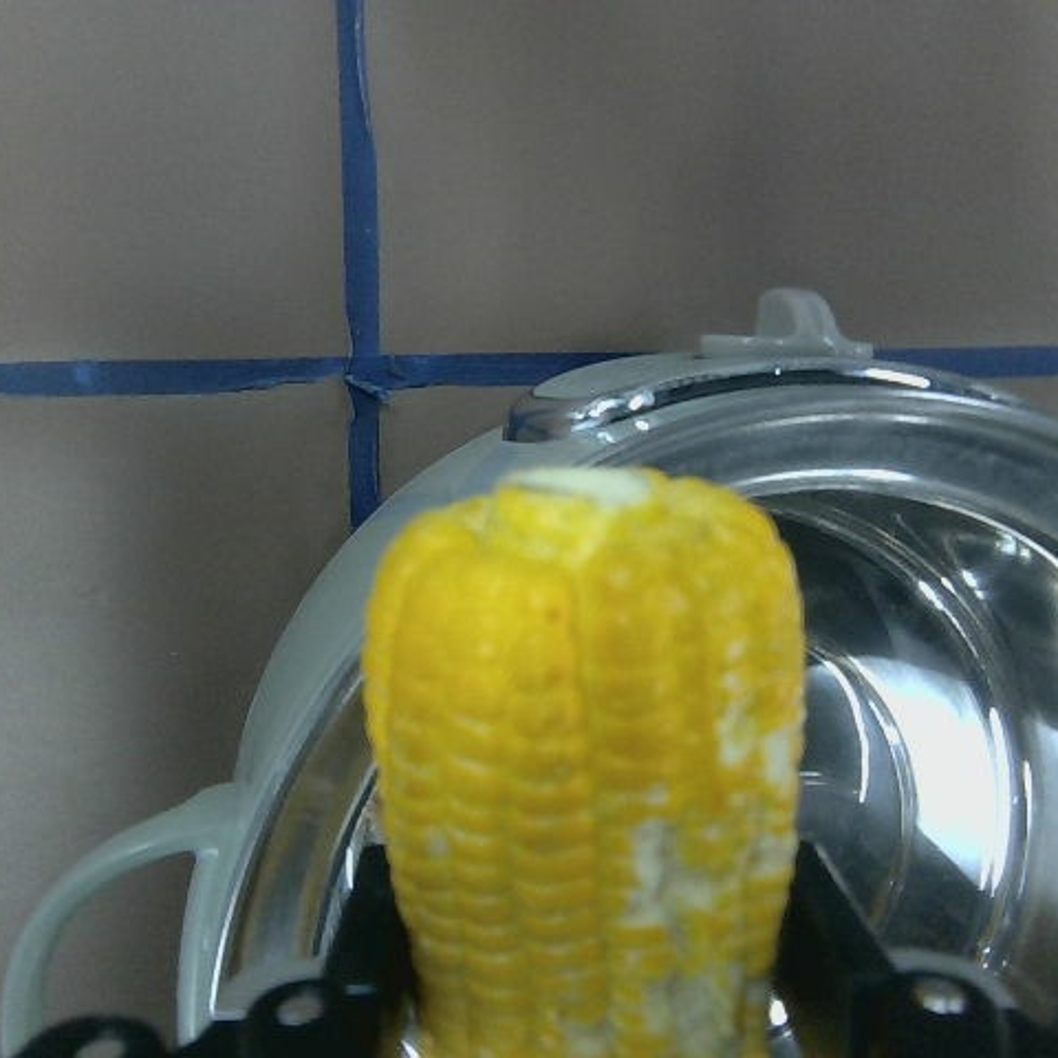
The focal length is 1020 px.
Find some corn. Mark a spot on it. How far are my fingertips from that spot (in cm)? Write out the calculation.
Where the fingertips would meet: at (585, 899), depth ≈ 16.0 cm
Corn: at (585, 644), depth ≈ 12.1 cm
Ahead = object depth - fingertip depth = 12.1 - 16.0 = -3.9 cm
Right of the fingertips ≈ -0.3 cm
Down from the fingertips ≈ -4.4 cm
Straight-line distance = √(ahead² + right² + down²) = √((-3.9)² + (-0.3)² + (-4.4)²) = 5.9 cm
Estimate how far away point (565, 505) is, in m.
0.129
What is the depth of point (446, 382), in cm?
30.4
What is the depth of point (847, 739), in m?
0.293
